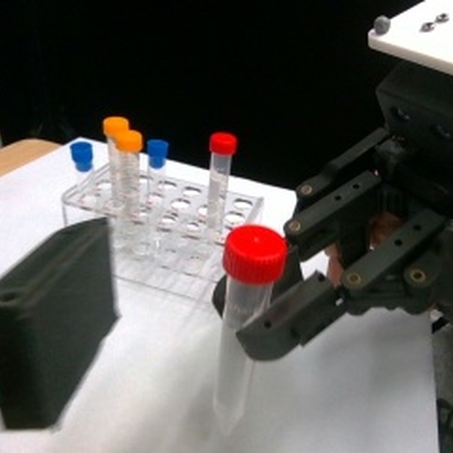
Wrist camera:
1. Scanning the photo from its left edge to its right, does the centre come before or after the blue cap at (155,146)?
After.
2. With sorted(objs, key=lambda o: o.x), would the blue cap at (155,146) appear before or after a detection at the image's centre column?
Before.
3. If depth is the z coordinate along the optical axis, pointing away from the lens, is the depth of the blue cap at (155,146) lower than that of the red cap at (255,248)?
No.
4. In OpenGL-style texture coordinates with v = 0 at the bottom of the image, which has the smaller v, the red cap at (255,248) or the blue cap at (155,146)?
The red cap.
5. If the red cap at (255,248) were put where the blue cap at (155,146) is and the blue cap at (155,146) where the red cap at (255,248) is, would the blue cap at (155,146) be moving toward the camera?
Yes.
